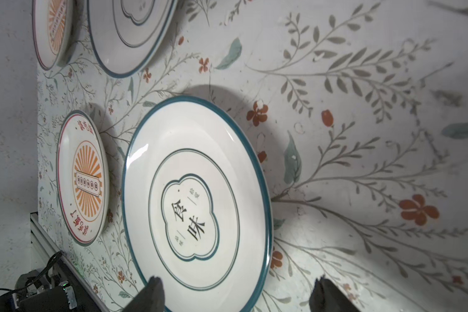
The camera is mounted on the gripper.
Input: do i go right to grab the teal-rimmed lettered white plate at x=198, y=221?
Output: nope
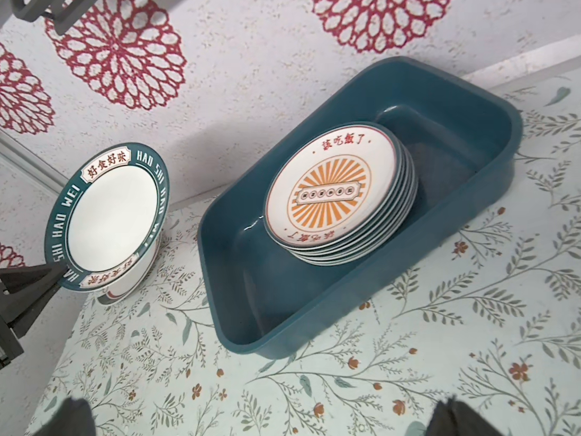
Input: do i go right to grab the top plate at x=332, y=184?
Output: yep
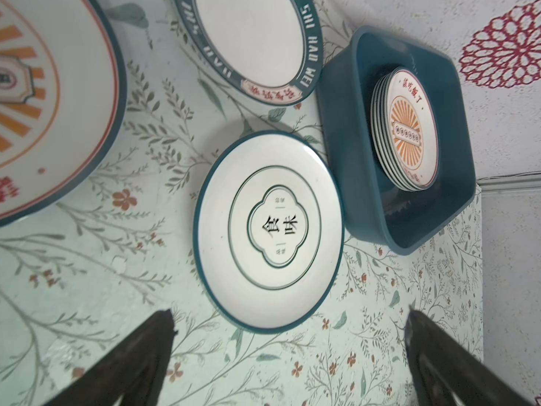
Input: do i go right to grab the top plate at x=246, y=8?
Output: nope
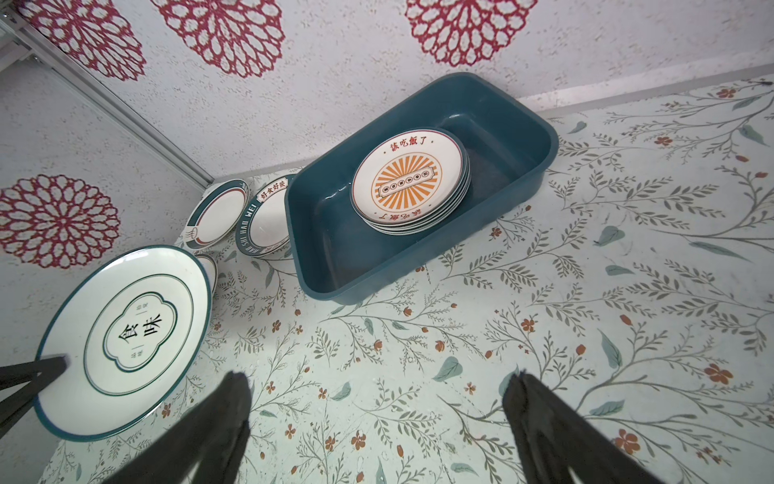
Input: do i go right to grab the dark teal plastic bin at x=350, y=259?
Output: nope
